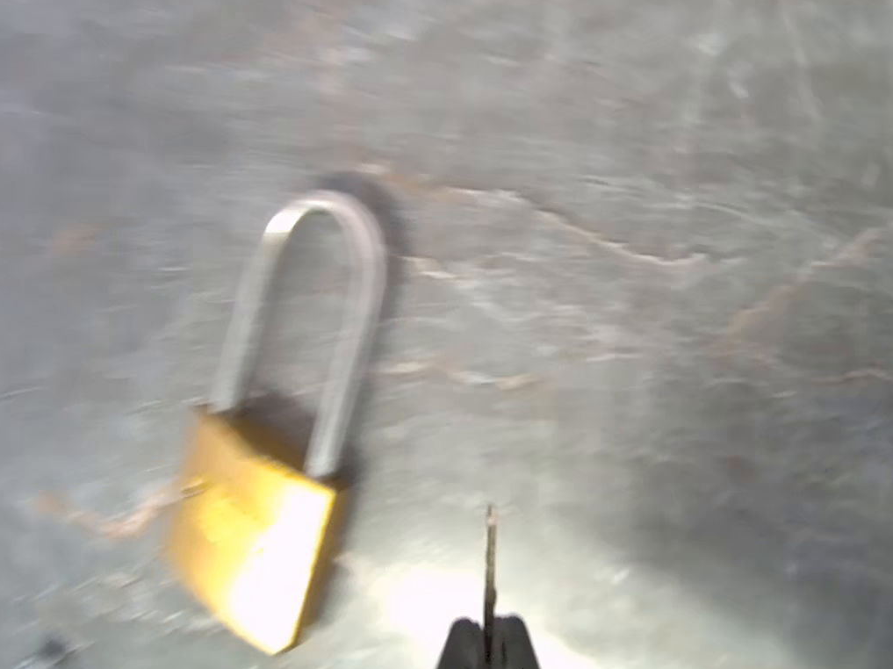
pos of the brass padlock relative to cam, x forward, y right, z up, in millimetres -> (164, -67, -61)
